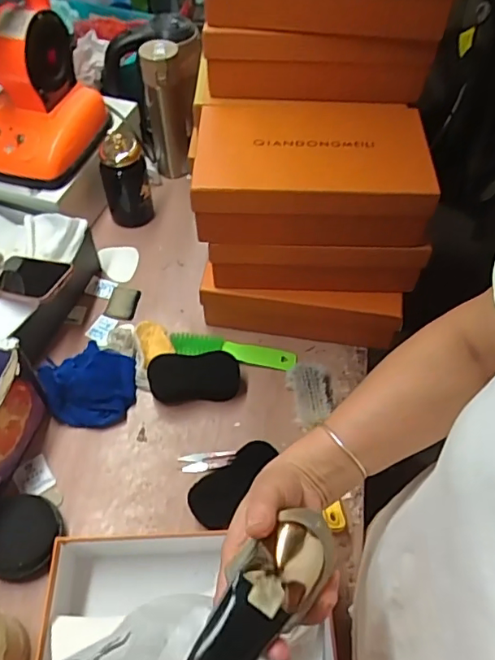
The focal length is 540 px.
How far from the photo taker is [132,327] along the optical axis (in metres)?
0.816

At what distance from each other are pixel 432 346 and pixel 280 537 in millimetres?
209

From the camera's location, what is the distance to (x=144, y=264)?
92.3 centimetres

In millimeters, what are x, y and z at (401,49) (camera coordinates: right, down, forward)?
(190, -344, 656)

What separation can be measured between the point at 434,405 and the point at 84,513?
1.510 ft

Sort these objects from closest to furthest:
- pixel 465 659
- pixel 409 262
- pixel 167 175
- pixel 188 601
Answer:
pixel 465 659
pixel 188 601
pixel 409 262
pixel 167 175

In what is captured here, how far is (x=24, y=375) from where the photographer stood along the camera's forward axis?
0.675 metres

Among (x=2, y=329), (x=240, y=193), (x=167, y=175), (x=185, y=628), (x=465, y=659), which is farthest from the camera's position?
(x=167, y=175)

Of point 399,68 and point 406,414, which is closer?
point 406,414

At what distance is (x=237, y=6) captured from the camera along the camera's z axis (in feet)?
2.110

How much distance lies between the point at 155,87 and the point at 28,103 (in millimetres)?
209

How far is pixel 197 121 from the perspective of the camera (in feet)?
2.442

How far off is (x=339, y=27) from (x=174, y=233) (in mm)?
442

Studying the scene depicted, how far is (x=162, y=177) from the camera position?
1.031 meters

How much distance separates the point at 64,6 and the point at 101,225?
1.852 ft

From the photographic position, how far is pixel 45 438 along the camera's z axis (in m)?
0.727

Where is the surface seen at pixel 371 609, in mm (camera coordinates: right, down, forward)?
(101, 226, 435)

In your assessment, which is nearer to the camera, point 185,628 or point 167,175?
point 185,628

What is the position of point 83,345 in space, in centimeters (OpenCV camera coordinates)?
(-24.7, 2.3, 80.5)

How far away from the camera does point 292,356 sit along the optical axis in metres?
0.799

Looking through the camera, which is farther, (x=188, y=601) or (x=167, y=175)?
(x=167, y=175)

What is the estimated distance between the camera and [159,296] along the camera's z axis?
875mm

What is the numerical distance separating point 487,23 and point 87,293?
0.791 meters
